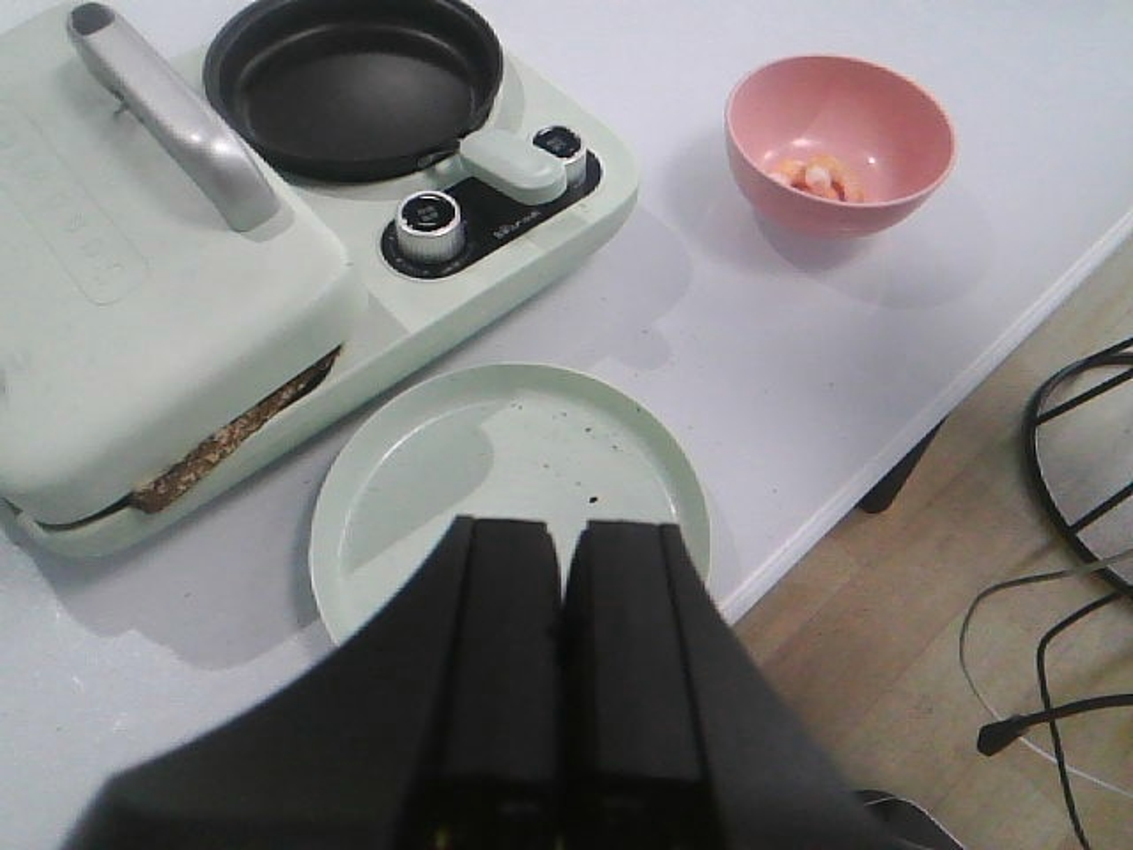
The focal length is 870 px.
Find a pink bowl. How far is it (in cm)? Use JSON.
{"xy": [801, 107], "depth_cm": 56.4}
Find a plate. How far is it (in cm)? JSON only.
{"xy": [508, 441], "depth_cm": 44.7}
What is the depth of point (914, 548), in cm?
131.4
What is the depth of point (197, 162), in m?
0.35
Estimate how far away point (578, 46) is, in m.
0.64
